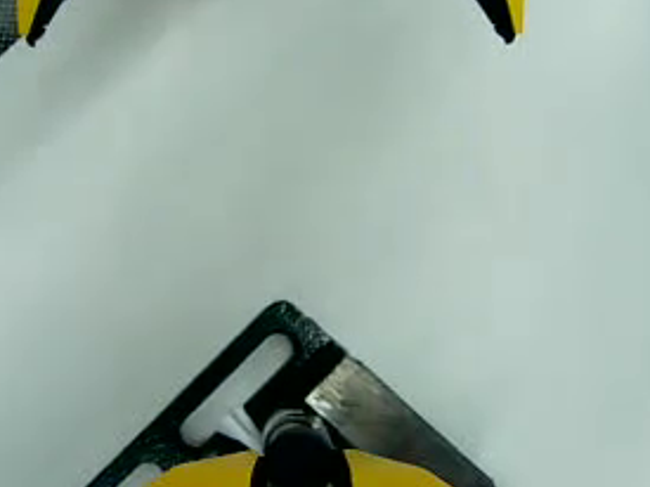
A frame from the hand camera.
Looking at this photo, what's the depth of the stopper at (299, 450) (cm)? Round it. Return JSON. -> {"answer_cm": 12}
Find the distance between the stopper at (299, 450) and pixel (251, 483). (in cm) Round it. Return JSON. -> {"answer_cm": 3}
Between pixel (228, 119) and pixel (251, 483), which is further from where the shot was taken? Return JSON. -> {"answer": "pixel (228, 119)"}
